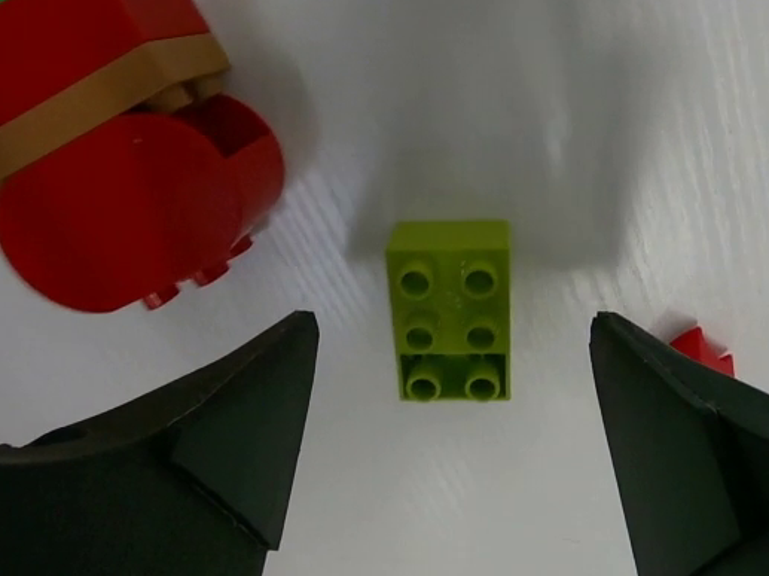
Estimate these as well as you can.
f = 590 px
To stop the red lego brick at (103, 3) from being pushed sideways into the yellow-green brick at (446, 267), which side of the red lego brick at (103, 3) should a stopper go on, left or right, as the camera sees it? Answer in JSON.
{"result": "right"}

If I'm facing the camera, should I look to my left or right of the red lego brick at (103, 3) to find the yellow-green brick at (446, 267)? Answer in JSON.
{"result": "left"}

